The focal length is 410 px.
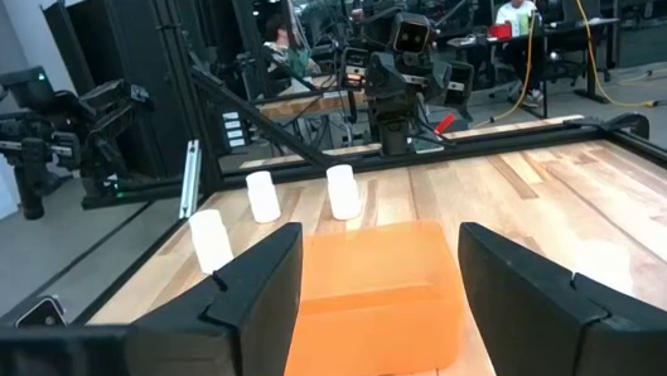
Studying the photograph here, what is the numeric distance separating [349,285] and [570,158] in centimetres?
45.5

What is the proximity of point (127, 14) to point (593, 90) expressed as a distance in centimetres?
407.5

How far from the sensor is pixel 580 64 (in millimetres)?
3585

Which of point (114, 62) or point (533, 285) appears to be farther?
point (114, 62)

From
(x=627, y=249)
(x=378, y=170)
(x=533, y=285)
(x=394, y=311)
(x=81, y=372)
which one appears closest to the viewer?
(x=81, y=372)

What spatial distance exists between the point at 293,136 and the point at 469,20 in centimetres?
349.2

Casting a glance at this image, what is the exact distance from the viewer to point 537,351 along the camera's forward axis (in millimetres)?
72

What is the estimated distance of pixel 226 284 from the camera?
0.237ft

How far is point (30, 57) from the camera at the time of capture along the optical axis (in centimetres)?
385.8

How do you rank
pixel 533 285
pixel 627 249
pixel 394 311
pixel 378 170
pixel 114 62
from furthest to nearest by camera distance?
pixel 114 62, pixel 378 170, pixel 627 249, pixel 394 311, pixel 533 285

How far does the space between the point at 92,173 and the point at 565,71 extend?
3966mm

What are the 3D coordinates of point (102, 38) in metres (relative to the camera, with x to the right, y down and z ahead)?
(-1.991, -1.294, 3.572)

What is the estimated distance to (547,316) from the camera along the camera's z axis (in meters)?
0.07

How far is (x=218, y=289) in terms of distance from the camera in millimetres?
70

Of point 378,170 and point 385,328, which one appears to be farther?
point 378,170

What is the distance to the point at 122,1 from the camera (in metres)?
3.44

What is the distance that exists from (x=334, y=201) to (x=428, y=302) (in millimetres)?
316

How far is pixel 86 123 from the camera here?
0.77 m

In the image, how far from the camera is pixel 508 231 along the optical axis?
467 mm

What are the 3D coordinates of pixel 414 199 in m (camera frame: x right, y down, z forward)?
(0.120, 0.017, 0.601)

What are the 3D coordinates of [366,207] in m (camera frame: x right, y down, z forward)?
(0.049, 0.028, 0.604)

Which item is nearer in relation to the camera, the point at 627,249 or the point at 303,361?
the point at 303,361

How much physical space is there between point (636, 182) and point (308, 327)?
0.49 metres
